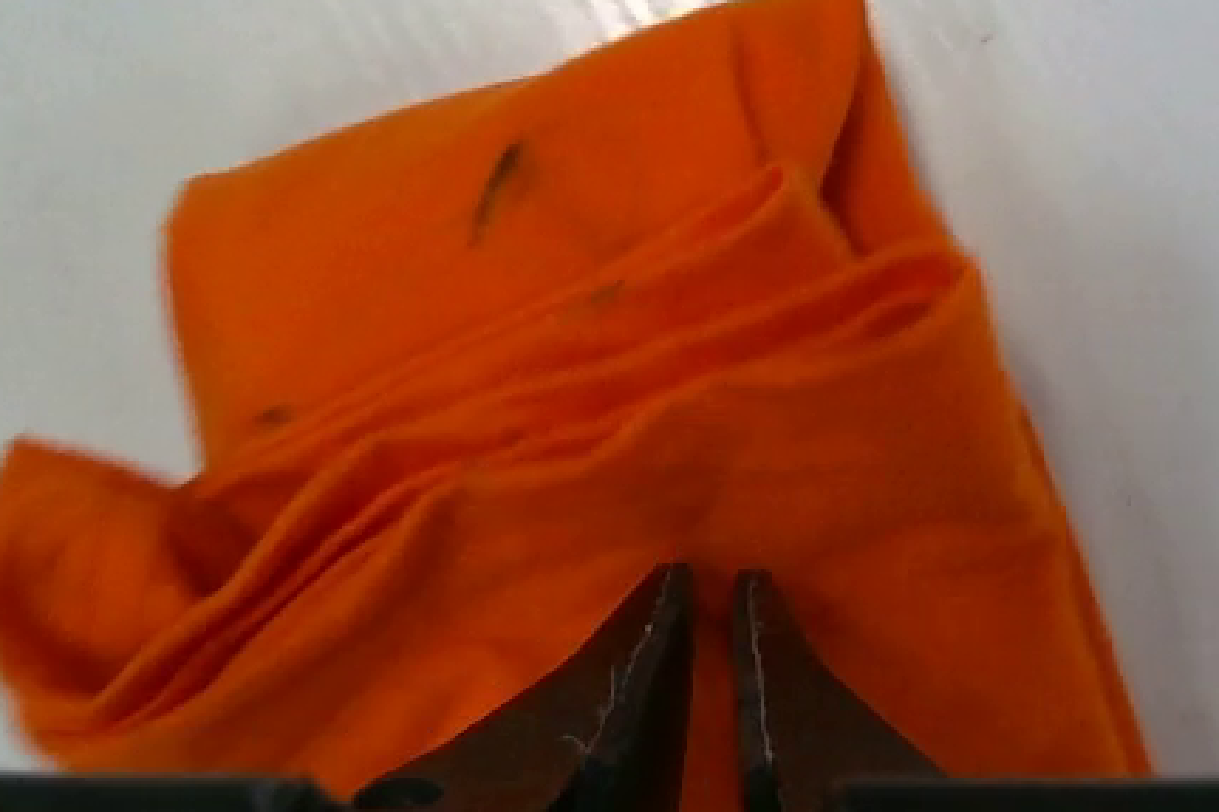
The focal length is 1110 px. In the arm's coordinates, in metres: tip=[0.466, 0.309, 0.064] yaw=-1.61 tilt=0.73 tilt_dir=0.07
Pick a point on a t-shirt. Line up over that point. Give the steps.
T-shirt: pixel (646, 408)
Where the gripper would land: (708, 595)
Error right in the image ≈ -0.006 m
Error up in the image ≈ 0.026 m
Image right, in the arm's axes = (cos(yaw), sin(yaw)) = (cos(-1.61), sin(-1.61)) = (-0.039, -0.999)
Image up, in the arm's axes = (-sin(yaw), cos(yaw)) = (0.999, -0.039)
Move = error right × image right + error up × image up = -0.006 × (-0.039, -0.999) + 0.026 × (0.999, -0.039) = (0.026, 0.005) m
New position = tip + move = (0.466, 0.309) + (0.026, 0.005) = (0.492, 0.314) m
Distance to move = √(0.026² + 0.005²) = 0.026 m
Already lined up (within 0.02 m)? 0.026 ≥ 0.02, so no
